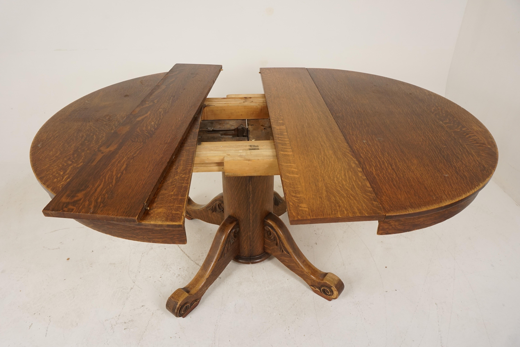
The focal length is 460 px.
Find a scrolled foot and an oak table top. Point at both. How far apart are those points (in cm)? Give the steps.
Scrolled foot: at (298, 260), depth ≈ 206.1 cm
Oak table top: at (256, 144), depth ≈ 169.0 cm
Difference in the image plane ≈ 52.4 cm
Depth difference = 206.1 - 169.0 = 37.1 cm
Straight-line distance = √(difference in the image plane² + depth difference²) = √(52.4² + 37.1²) = 64.2 cm
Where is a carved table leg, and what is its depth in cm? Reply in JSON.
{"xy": [207, 269], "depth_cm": 200.7}
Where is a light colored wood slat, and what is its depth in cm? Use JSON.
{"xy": [313, 153], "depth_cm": 154.9}
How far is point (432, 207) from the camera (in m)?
1.349
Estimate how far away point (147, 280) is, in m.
2.161
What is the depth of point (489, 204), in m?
2.718
